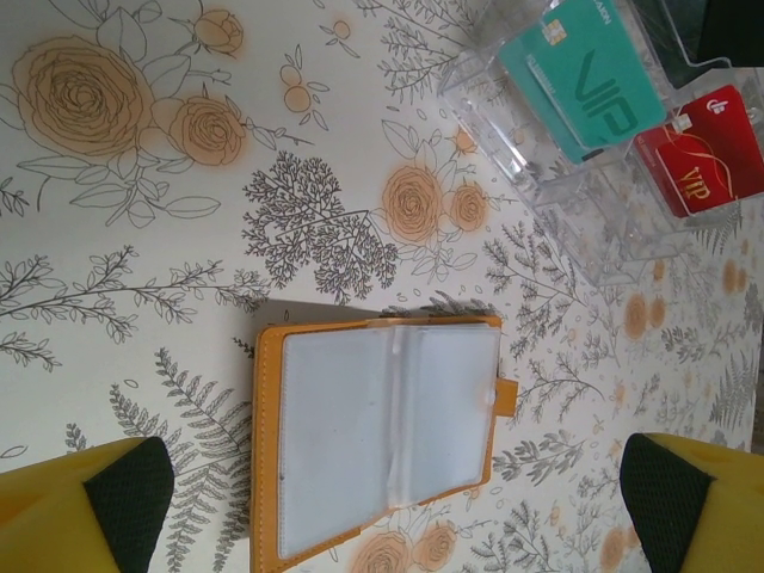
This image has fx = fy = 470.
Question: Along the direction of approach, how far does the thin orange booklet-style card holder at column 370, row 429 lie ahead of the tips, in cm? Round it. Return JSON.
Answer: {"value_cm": 10}

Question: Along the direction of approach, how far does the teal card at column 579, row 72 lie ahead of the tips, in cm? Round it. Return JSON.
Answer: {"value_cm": 20}

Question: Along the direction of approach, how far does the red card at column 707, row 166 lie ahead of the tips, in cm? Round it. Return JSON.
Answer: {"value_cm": 22}

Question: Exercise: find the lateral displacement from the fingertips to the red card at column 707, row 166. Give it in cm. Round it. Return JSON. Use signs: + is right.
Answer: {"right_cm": 20}

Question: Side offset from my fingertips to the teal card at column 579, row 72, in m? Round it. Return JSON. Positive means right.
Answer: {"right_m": 0.10}

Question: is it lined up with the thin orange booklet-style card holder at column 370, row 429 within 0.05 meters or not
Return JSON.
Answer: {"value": false}

